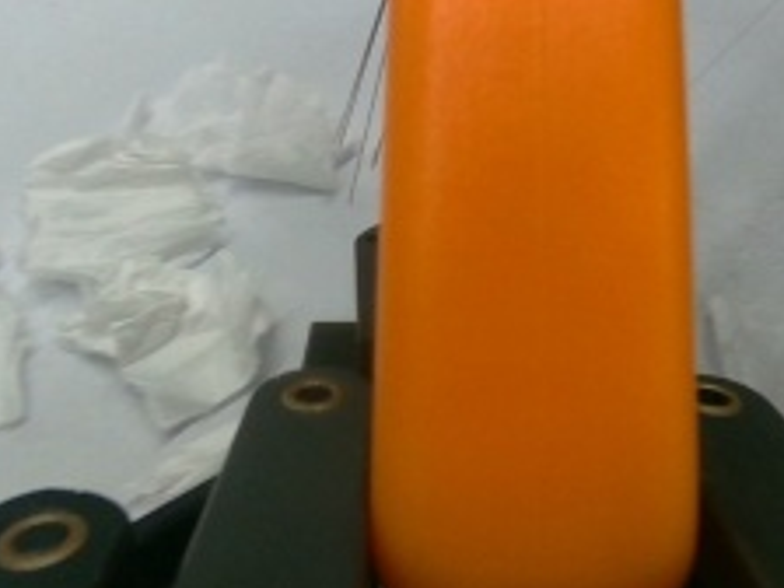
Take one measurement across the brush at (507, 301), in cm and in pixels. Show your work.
True size ≈ 2.7 cm
Edges: (379, 301), (691, 301)
Size in pixels = 691 - 379 = 312 px
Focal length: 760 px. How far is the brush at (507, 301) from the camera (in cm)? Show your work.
Depth = focal length * true size / size in pixels = 760 * 2.7 / 312 = 6.6 cm
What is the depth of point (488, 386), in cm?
6.3
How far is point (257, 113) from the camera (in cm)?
23.8
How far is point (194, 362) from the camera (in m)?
0.18
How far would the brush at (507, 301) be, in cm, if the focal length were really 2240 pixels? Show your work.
Depth = focal length * true size / size in pixels = 2240 * 2.7 / 312 = 19.4 cm
